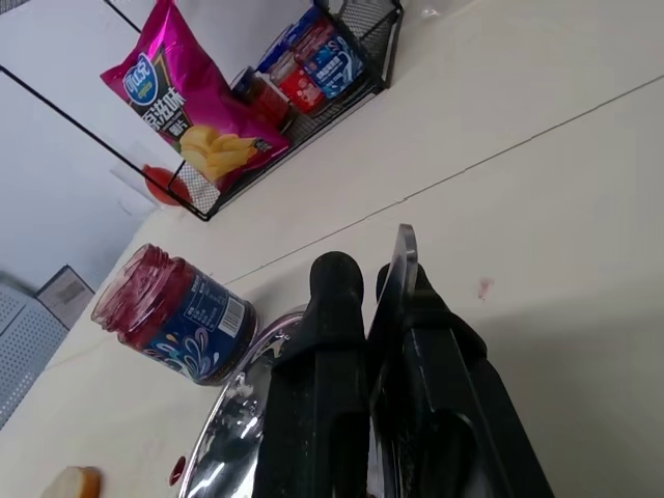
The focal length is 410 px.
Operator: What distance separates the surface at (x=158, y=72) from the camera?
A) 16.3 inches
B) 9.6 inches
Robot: A
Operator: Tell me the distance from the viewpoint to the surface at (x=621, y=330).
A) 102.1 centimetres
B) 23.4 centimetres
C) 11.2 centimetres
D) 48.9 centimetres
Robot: C
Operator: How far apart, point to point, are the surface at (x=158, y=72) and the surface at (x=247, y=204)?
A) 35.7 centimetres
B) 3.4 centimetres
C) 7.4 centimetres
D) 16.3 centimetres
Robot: D
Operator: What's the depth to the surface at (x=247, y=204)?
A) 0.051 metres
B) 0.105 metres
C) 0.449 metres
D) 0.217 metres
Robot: C
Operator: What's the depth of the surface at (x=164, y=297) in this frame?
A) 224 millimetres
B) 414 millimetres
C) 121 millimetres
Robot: A
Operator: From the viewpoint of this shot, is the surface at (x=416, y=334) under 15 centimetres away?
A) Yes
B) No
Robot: A
